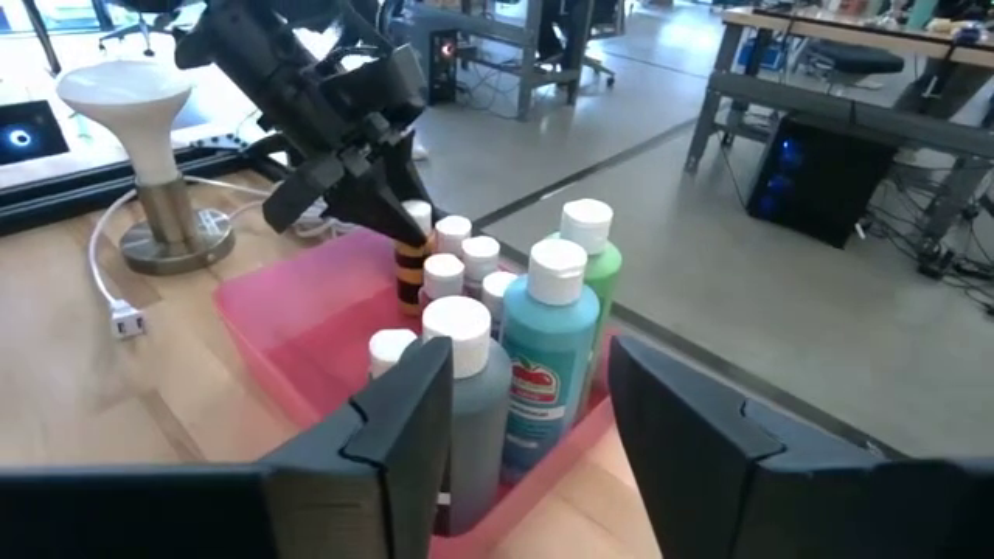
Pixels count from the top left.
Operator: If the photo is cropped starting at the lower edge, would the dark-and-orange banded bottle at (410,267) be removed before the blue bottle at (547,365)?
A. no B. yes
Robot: A
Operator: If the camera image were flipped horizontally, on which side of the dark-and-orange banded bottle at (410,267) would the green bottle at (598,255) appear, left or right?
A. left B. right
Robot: A
